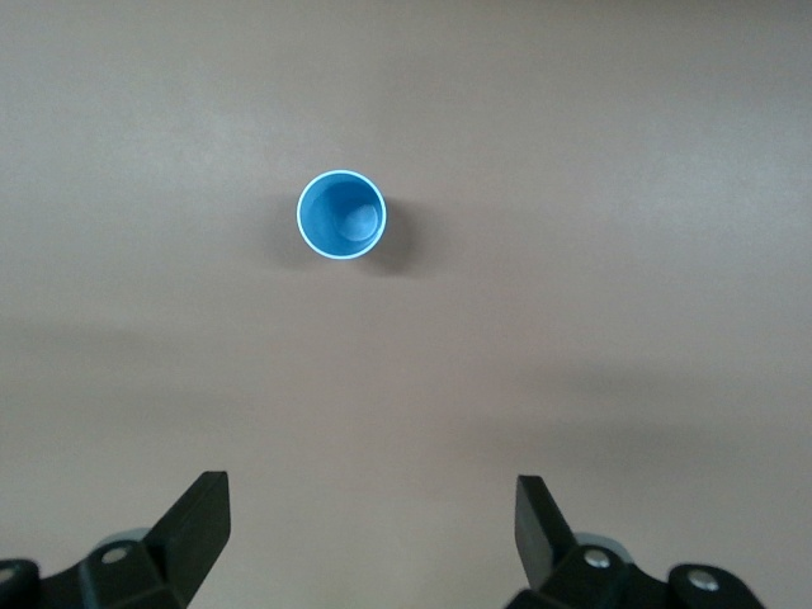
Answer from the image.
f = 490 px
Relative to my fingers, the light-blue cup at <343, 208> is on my left.
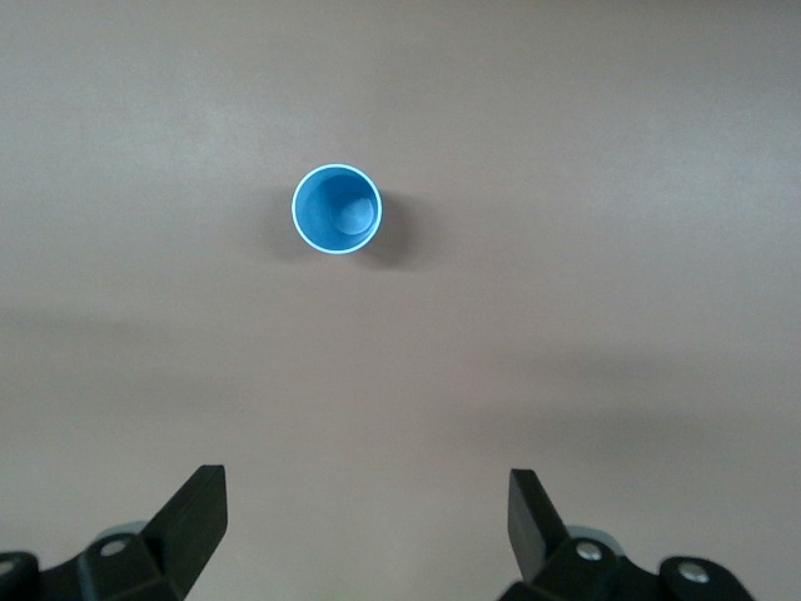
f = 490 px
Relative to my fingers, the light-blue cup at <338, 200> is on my left.
